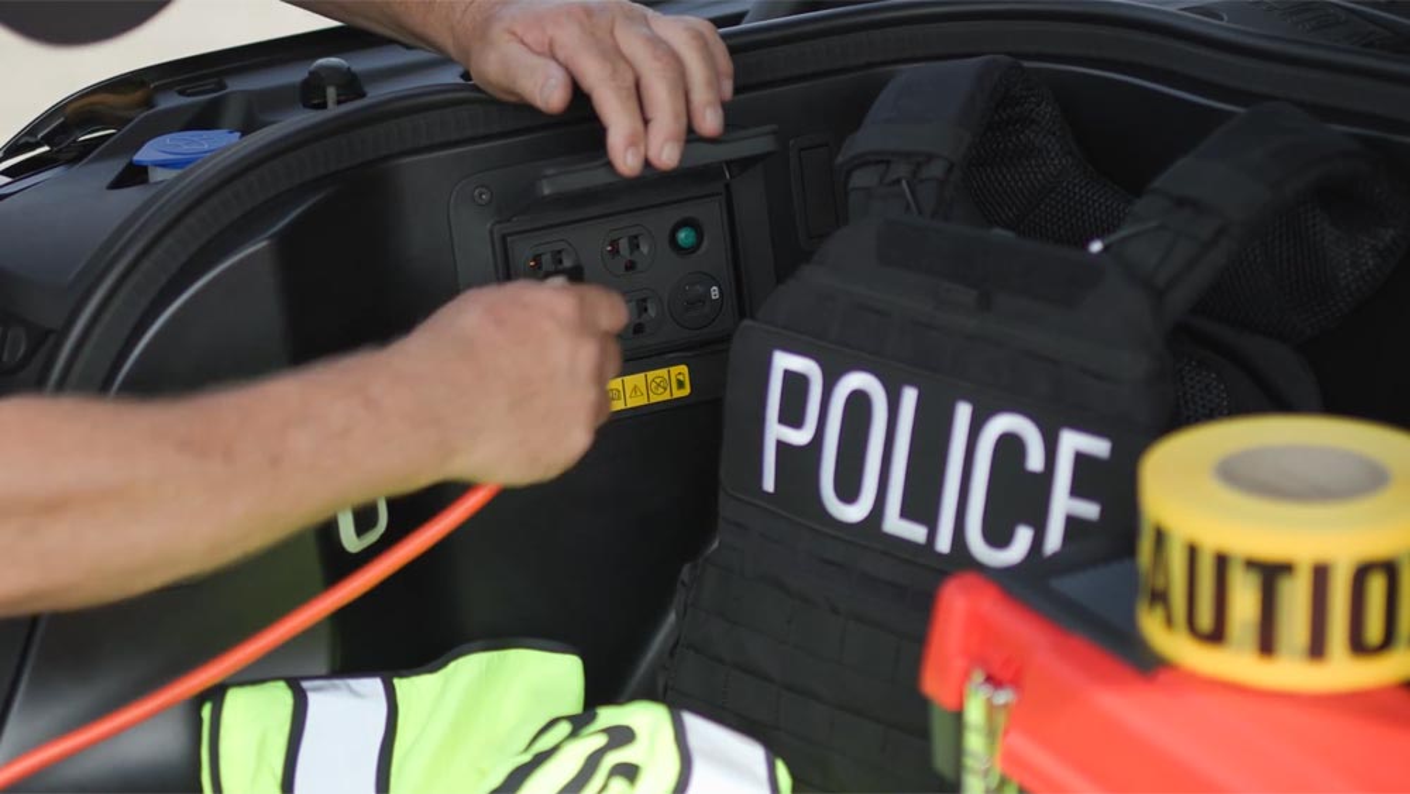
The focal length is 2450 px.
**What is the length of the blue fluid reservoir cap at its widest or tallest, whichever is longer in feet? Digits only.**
0.2

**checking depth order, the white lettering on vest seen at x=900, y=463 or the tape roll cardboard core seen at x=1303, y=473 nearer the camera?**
tape roll cardboard core

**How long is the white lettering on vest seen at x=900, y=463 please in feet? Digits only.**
0.6

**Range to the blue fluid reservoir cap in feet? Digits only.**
5.1

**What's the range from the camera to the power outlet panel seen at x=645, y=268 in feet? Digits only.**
4.8

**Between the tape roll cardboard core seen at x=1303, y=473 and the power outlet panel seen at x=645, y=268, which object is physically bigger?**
power outlet panel

